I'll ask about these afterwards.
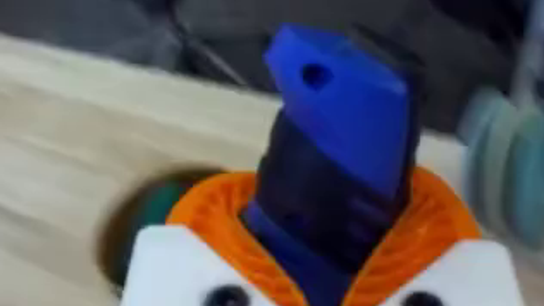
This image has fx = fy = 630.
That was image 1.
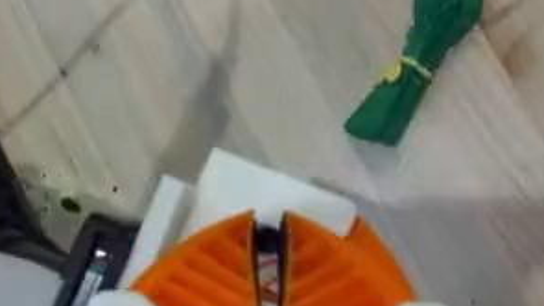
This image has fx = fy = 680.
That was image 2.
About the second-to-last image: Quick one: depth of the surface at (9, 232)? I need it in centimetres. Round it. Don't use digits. sixty-eight centimetres
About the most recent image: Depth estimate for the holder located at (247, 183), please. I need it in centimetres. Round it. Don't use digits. twenty-one centimetres
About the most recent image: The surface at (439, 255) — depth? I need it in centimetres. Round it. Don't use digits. thirty-seven centimetres
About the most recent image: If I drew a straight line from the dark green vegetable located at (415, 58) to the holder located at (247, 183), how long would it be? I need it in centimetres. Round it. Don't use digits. nineteen centimetres
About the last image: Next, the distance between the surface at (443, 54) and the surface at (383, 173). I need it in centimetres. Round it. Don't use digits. seven centimetres
